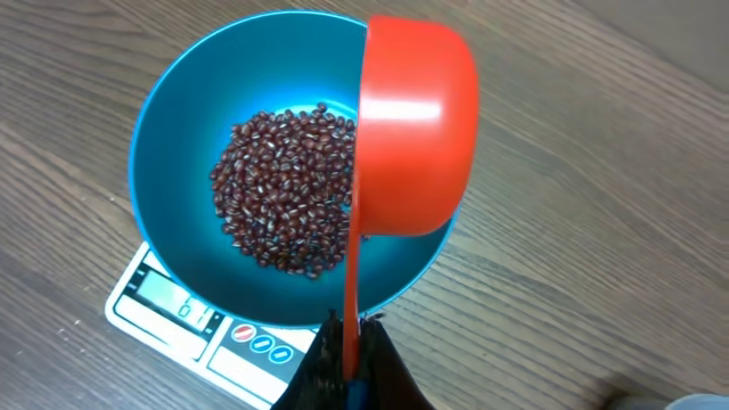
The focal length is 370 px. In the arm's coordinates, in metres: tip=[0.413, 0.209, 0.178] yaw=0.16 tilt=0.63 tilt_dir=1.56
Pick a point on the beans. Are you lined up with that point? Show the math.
Beans: pixel (289, 188)
Going straight down, the gripper lands at: (337, 306)
Error right in the picture ≈ -0.029 m
Error up in the picture ≈ 0.070 m
Picture right, in the arm's axes = (cos(yaw), sin(yaw)) = (cos(0.16), sin(0.16)) = (0.987, 0.159)
Picture up, in the arm's axes = (-sin(yaw), cos(yaw)) = (-0.159, 0.987)
Move = error right * picture right + error up * picture up = -0.029 * (0.987, 0.159) + 0.070 * (-0.159, 0.987) = (-0.040, 0.064) m
Target = tip + move = (0.413, 0.209) + (-0.040, 0.064) = (0.373, 0.273) m
Length of the move = sqrt((-0.040)^2 + 0.064^2) = 0.075 m
Lined up (within 0.02 m)? 0.075 >= 0.02, so no
